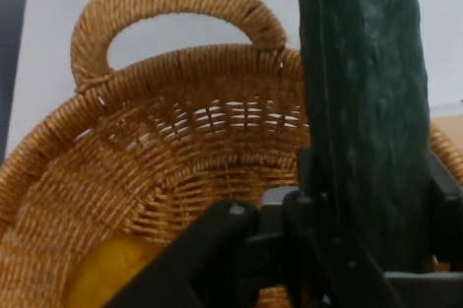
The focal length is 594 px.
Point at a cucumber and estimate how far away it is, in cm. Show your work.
Position in the image: (362, 55)
Edge pixels: (302, 60), (422, 48)
Apparent size = sqrt((422 - 302)**2 + (60 - 48)**2) = 121 px
Real size ~ 2.9 cm
Distance = focal length * real size / apparent size = 594 * 2.9 / 121 = 14.2 cm
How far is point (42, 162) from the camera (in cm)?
31.1
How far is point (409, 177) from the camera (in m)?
0.14
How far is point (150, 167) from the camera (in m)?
0.34
